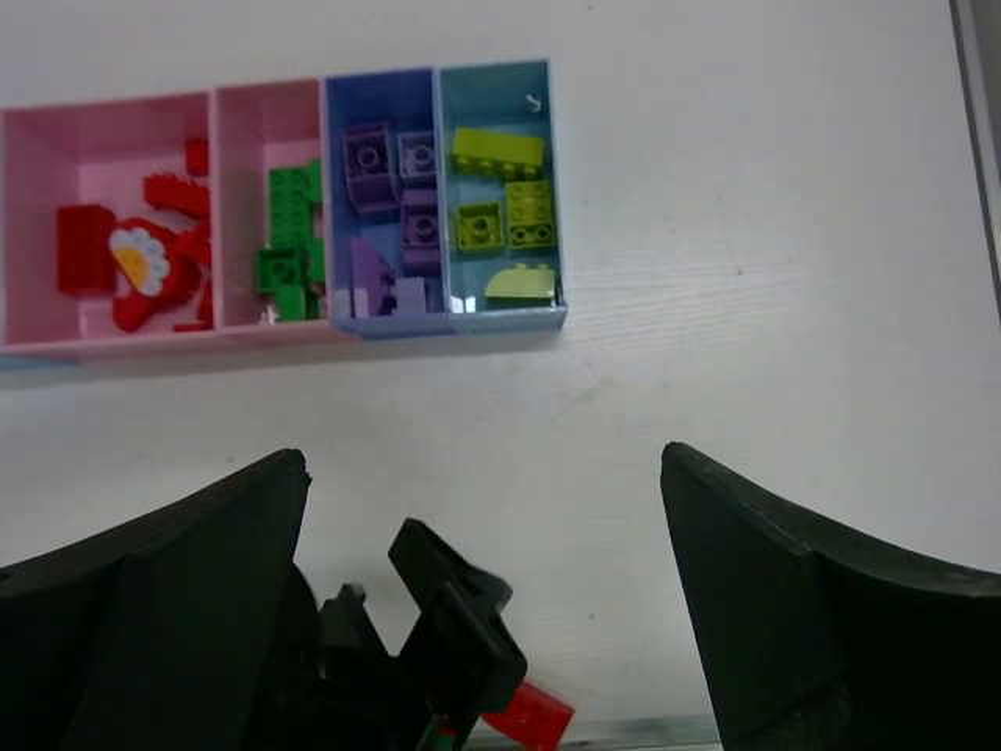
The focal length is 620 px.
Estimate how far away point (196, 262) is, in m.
0.447
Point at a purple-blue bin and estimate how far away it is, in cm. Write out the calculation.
Pixel: (369, 172)
Opposite edges: (363, 126), (375, 211)
Apparent size = sqrt((375 - 363)**2 + (211 - 126)**2) = 86 px
Physical size ~ 6.0 cm
Depth = focal length * physical size / apparent size = 620 * 6.0 / 86 = 43.3 cm
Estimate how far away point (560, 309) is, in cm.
38.6
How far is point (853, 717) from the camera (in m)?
0.069
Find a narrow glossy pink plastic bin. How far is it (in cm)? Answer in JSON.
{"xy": [269, 124], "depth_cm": 45.0}
